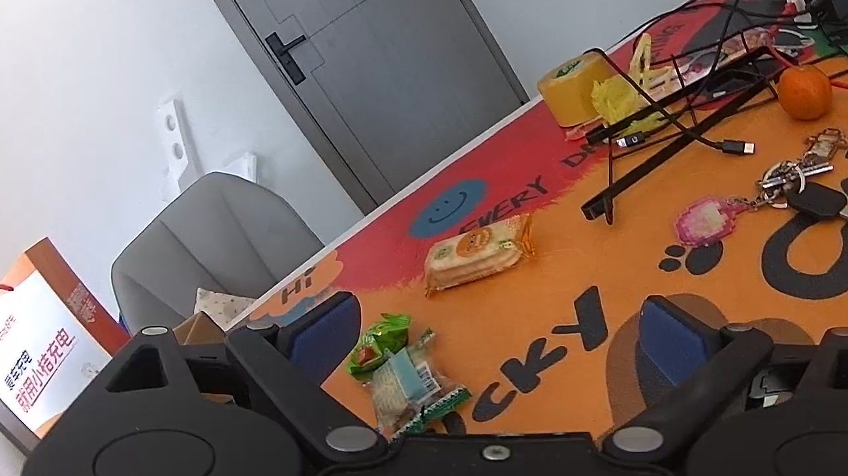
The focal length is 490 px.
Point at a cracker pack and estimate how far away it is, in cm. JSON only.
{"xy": [476, 254], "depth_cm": 35.3}
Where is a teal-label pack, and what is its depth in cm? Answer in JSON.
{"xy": [408, 381], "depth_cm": 27.4}
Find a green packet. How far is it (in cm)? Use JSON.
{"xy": [382, 342], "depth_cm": 32.7}
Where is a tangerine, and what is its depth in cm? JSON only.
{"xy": [804, 92], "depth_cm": 28.7}
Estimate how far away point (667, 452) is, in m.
0.053
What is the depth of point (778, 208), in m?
0.256
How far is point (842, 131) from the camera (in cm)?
27.0
